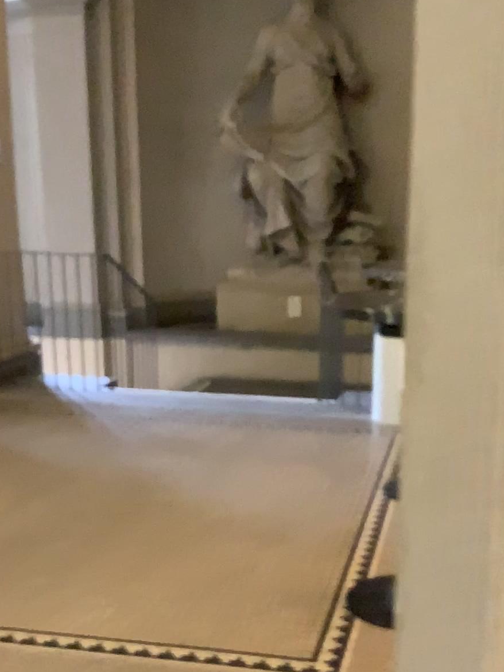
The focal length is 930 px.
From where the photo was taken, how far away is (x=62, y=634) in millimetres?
3121

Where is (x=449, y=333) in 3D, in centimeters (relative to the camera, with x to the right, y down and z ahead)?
(34, 0, 161)

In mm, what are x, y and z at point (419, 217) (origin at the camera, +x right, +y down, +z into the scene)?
(291, -206, 1616)

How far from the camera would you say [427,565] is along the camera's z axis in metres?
1.67

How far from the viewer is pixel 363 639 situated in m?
2.98

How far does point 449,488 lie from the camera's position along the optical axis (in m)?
1.65

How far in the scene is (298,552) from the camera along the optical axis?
12.3ft

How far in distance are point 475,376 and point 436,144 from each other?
402 mm

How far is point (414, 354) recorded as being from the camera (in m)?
1.63

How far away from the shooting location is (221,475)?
4795 millimetres

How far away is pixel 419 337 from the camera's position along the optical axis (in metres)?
1.62

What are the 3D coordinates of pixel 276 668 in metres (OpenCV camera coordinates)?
(0.08, 1.05, 2.85)

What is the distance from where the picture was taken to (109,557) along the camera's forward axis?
378 centimetres
